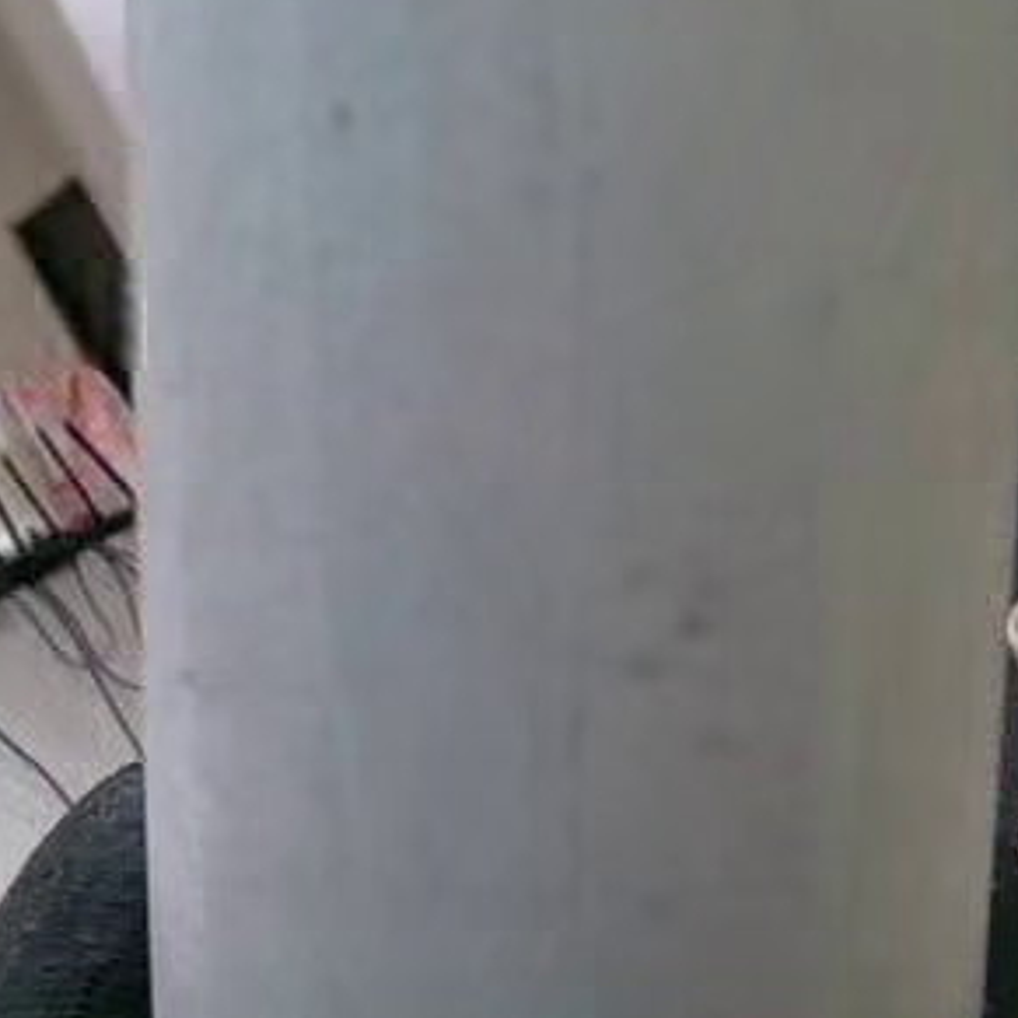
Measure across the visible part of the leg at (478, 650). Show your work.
Real span ≈ 3.6 cm
Endpoints: (148, 650), (998, 650)
Span in pixels = 998 − 148 = 850 px
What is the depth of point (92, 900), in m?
0.069
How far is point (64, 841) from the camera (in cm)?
7.5
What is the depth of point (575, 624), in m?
0.053
